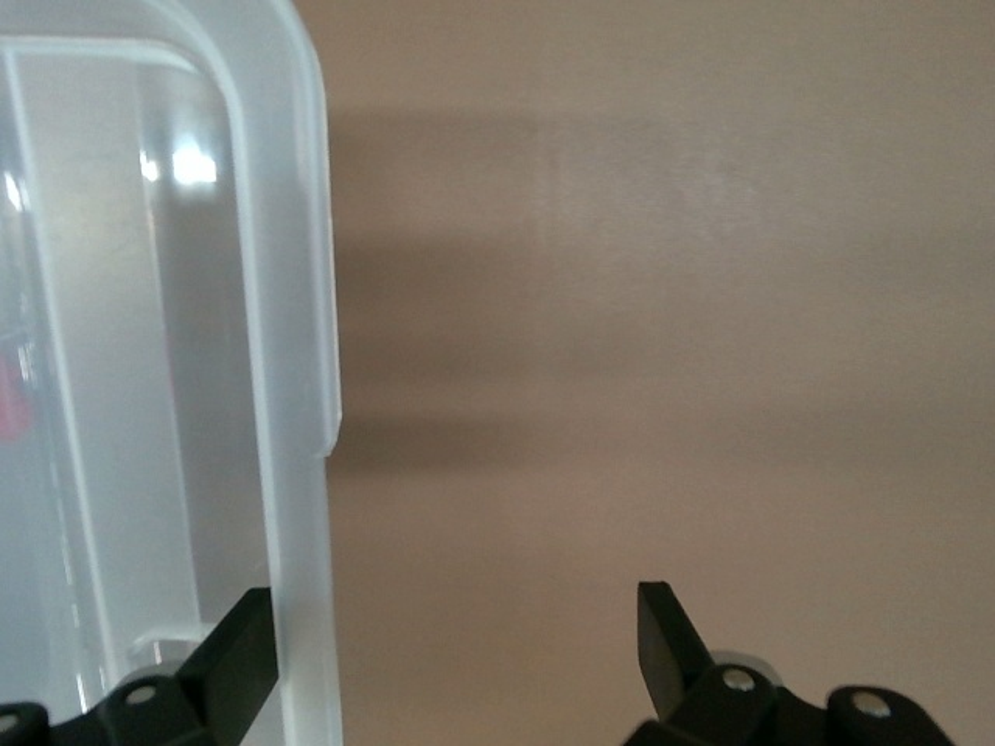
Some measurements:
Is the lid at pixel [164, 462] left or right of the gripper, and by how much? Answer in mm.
Maybe 141 mm left.
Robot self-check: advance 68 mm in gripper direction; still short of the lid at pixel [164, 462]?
yes
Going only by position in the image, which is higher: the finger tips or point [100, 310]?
In the image, point [100, 310] appears higher than the finger tips.
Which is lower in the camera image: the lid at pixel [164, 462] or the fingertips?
The fingertips are lower in the camera image.
